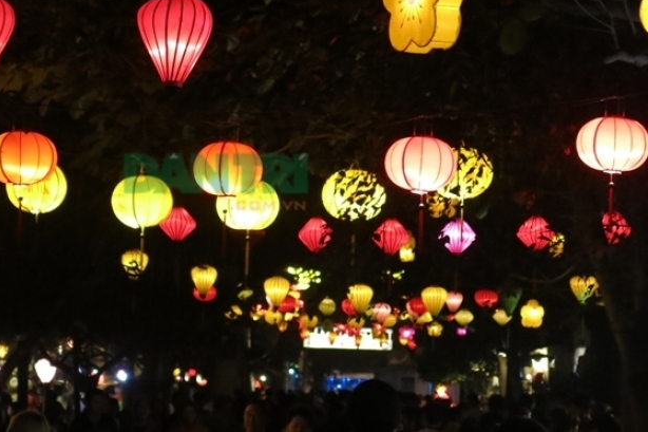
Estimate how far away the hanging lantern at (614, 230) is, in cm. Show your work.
Edges: (616, 210), (616, 244)
Real size ~ 30.1 cm
Size in the image = 244 - 210 = 34 px
Focal length ~ 1350 px
Distance from the camera = focal length * real size / size in the image = 1350 * 30.1 / 34 = 1195.1 cm
